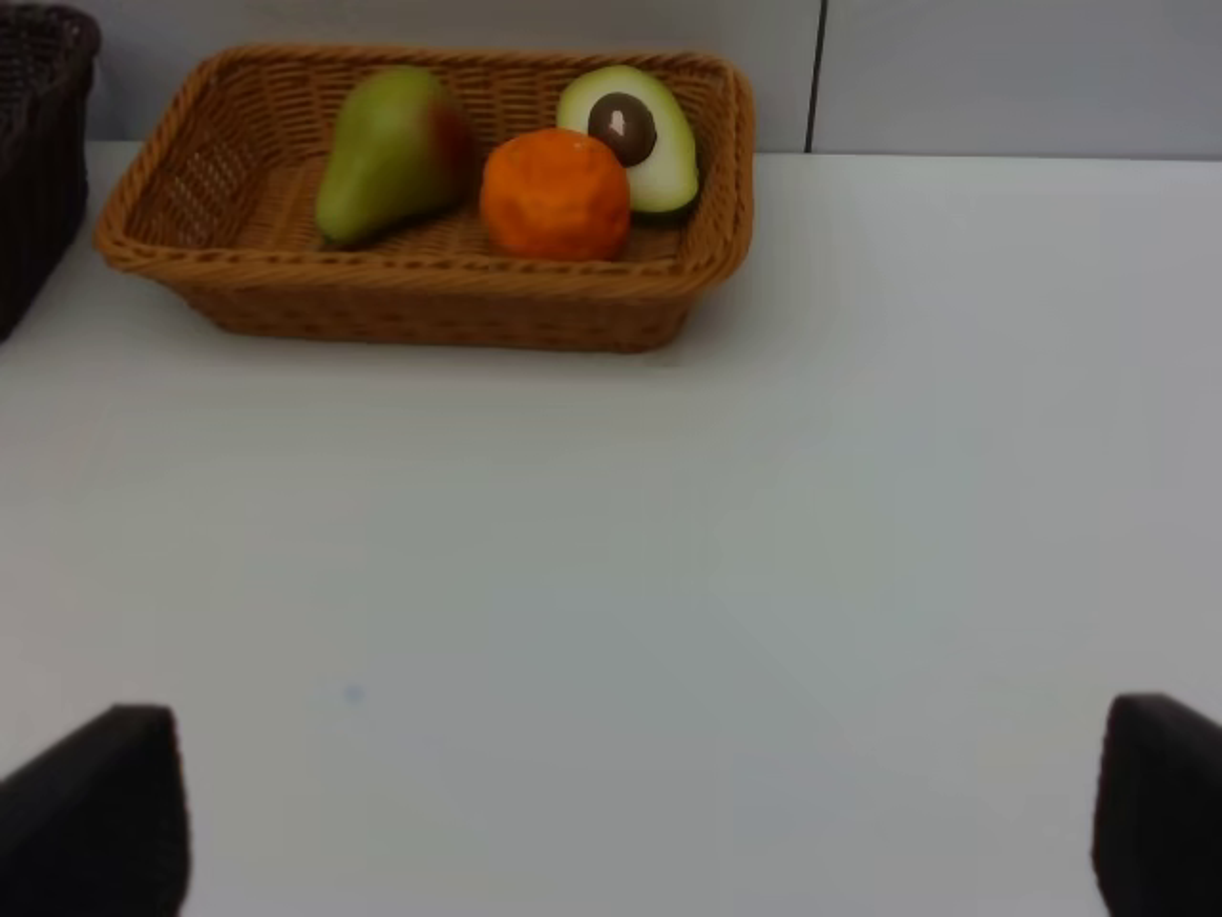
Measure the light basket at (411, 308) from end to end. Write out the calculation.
Actual size: about 29.6 cm
Edge pixels: (114, 191), (753, 205)
Size in the image = sqrt((753 - 114)^2 + (205 - 191)^2) = 639 px
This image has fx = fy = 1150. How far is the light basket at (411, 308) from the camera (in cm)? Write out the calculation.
Depth = focal length * actual size / size in the image = 1150 * 29.6 / 639 = 53.3 cm
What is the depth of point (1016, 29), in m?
0.601
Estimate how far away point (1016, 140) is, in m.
0.649
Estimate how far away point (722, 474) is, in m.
0.506
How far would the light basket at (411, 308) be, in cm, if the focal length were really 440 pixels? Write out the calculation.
Depth = focal length * actual size / size in the image = 440 * 29.6 / 639 = 20.4 cm
